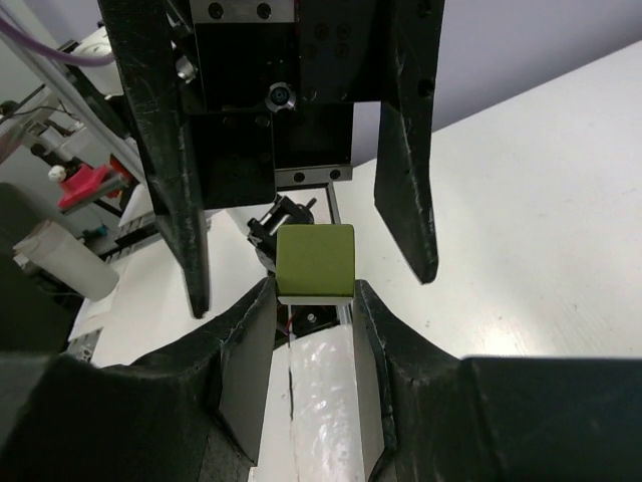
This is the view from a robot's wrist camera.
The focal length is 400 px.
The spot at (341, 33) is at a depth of 175 mm.
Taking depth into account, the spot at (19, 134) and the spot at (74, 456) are 924 mm apart.
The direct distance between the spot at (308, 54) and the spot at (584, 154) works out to 534 mm.
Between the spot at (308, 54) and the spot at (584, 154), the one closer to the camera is the spot at (308, 54).
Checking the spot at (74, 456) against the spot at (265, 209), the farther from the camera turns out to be the spot at (265, 209).
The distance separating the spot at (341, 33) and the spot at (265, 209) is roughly 358 mm.
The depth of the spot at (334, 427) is 30 mm.
